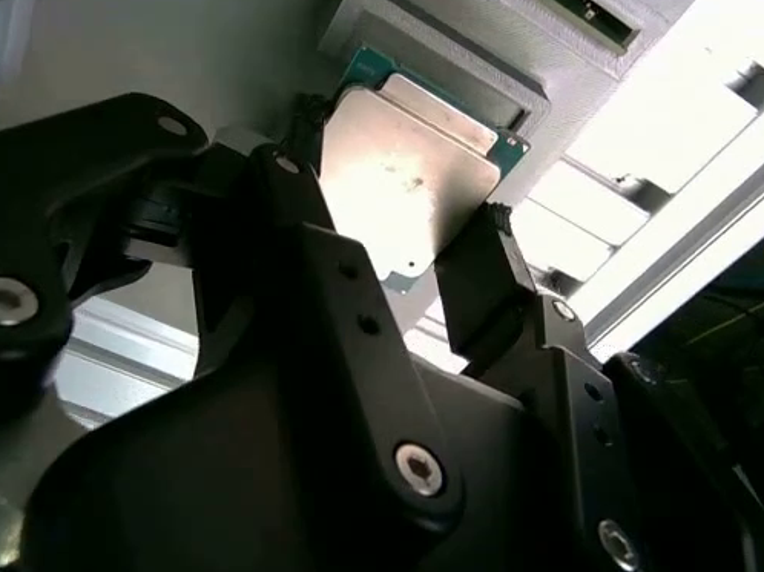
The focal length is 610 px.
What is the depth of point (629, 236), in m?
0.197
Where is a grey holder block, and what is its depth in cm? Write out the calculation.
Pixel: (499, 95)
Endpoints: (335, 15), (549, 107)
Size in pixels = sqrt((549 - 335)^2 + (107 - 15)^2) = 233 px
Actual size: about 5.7 cm
Depth = focal length * actual size / size in pixels = 610 * 5.7 / 233 = 14.9 cm
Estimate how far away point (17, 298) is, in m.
0.065
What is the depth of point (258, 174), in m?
0.108
